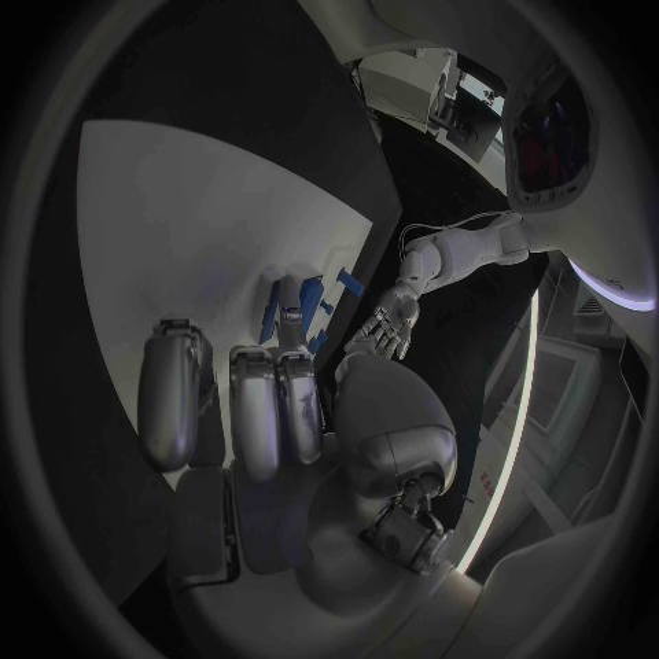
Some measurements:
which of the white board @ column 179, row 234 and the point at column 367, row 220 does the camera see from farther away

the point at column 367, row 220

What's the spatial distance between the white board @ column 179, row 234 and the point at column 181, row 238?

0.3 cm

Does the point at column 181, row 238 lie beyond 15 cm of the camera?

no

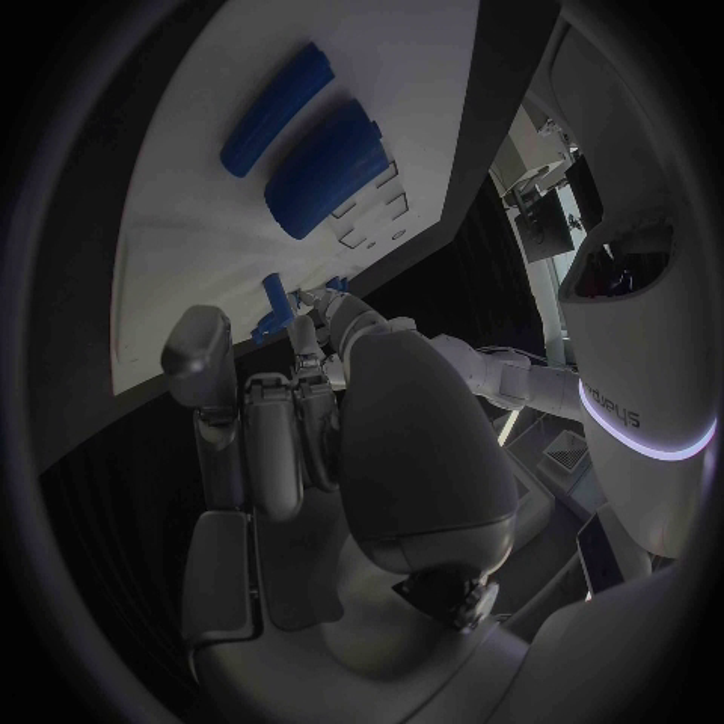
which of the point at column 276, row 223 and the point at column 495, row 272 does the camera see from farther away

the point at column 495, row 272

What's the spatial distance between the point at column 380, row 199 and the small blue peg @ column 273, row 296?

11.3 cm

Does the small blue peg @ column 273, row 296 lie beyond 40 cm of the camera?

no

